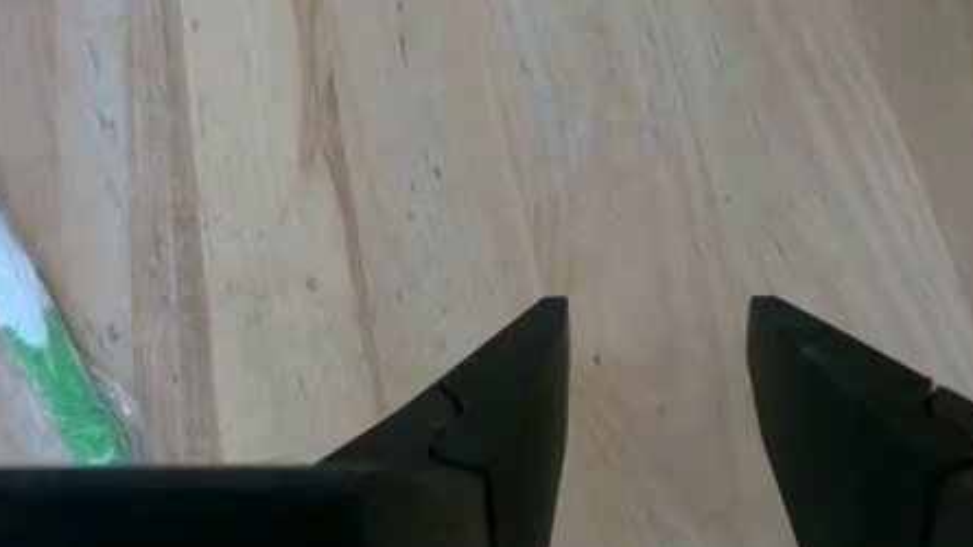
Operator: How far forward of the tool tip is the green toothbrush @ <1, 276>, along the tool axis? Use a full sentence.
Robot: The along-axis distance from the fingertips to the green toothbrush @ <1, 276> works out to 8.3 centimeters.
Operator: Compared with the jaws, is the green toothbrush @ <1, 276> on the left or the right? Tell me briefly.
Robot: The green toothbrush @ <1, 276> lies to the gripper's left.
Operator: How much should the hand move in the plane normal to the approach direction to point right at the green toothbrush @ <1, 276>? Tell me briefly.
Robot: Go 17.9 centimeters left and 3.4 centimeters down.
